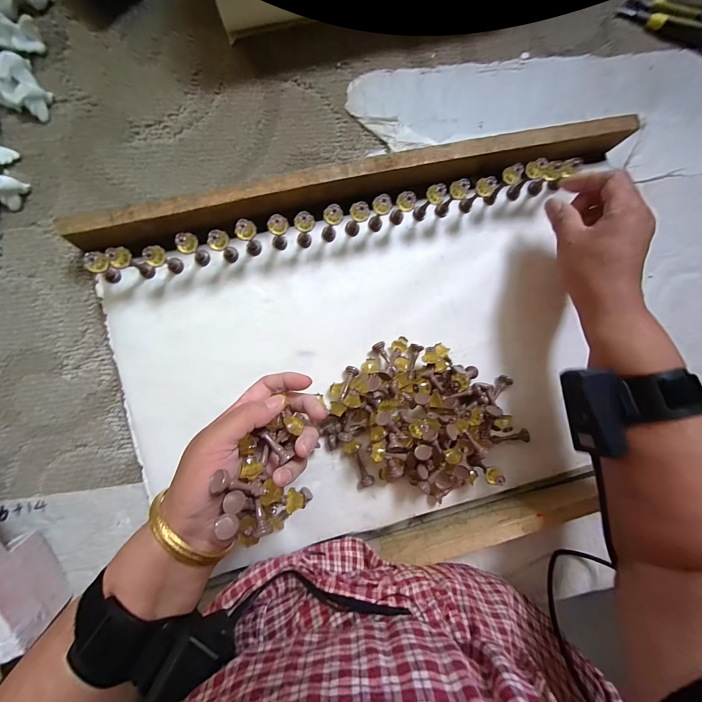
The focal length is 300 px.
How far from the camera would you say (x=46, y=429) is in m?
0.312

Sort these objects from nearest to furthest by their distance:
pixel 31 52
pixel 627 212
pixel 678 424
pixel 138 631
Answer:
pixel 138 631 → pixel 678 424 → pixel 627 212 → pixel 31 52

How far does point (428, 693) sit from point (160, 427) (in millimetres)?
300

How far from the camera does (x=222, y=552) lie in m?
0.222

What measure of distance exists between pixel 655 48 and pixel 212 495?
2.294ft

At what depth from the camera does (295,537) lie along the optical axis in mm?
323

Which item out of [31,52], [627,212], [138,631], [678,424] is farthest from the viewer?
[31,52]

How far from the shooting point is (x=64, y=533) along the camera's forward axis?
0.314 meters

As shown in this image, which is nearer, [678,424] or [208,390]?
[678,424]

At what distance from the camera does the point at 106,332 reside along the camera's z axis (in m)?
0.311

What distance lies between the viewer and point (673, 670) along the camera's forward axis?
16.1cm

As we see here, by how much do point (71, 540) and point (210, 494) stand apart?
24.6 centimetres

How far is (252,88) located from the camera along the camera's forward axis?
33.4 cm

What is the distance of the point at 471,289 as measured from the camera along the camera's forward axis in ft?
1.142

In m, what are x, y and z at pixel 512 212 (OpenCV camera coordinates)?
(0.190, -0.162, 0.355)

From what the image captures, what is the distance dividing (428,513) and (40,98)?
0.594m

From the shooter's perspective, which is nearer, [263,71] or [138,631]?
[138,631]

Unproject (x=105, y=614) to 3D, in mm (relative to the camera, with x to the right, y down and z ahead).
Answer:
(-154, 165, 189)

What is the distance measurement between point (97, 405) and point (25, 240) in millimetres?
184

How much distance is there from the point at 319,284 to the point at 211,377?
15.0 cm

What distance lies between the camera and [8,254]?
30.5cm

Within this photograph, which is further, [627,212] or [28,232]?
[28,232]

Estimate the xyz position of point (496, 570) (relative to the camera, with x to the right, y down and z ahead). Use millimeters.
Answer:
(175, 262, 363)
